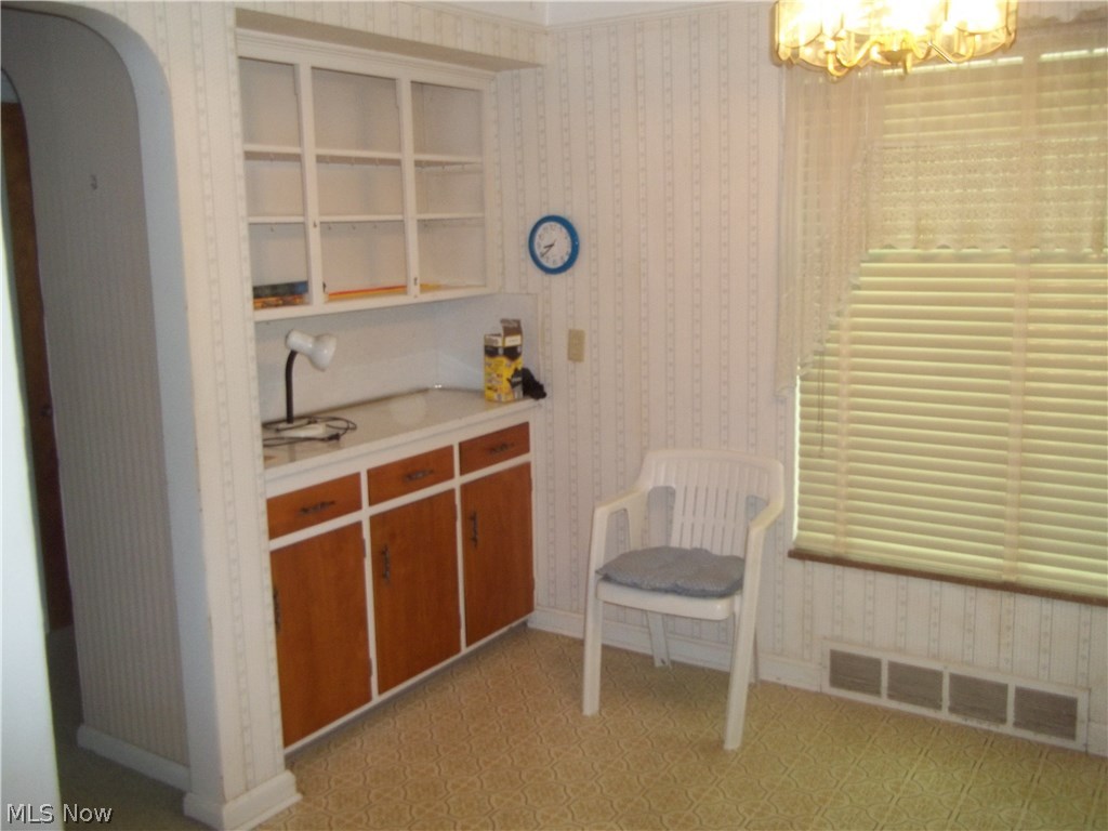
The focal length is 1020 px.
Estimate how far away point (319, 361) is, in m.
3.22
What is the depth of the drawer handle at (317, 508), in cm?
290.4
